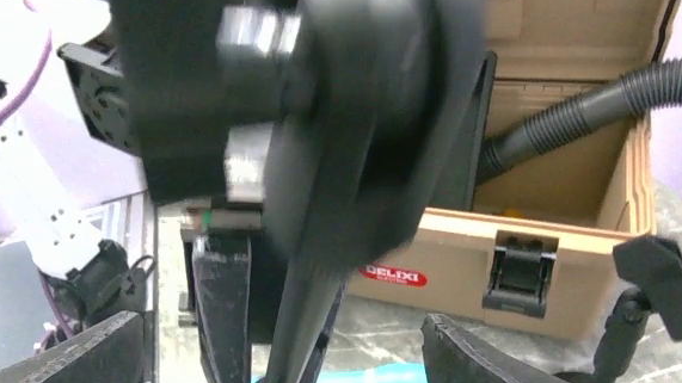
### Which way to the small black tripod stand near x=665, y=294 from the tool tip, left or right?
right

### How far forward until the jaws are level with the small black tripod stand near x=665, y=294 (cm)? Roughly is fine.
12

